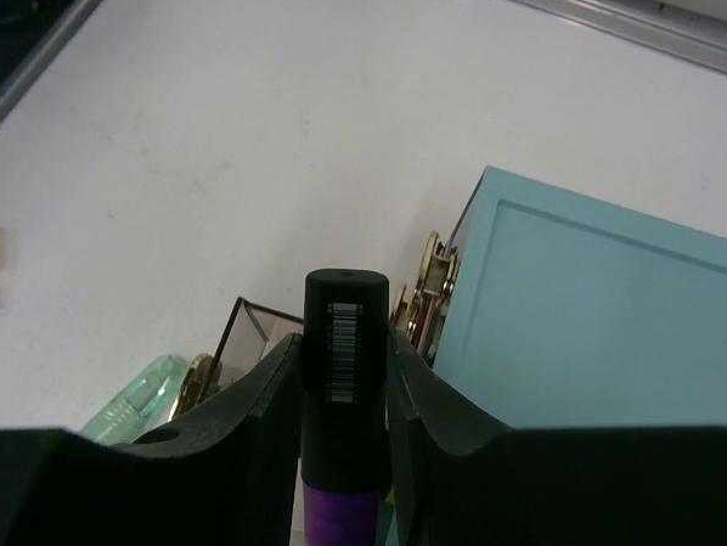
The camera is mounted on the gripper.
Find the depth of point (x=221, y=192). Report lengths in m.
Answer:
0.351m.
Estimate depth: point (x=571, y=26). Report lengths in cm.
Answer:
43.0cm.
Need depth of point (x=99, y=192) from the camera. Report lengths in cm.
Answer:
34.5cm.
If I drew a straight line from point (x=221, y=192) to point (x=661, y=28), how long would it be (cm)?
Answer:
41.9cm.
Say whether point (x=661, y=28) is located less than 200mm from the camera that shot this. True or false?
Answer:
False.
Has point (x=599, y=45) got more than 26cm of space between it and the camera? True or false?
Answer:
True.
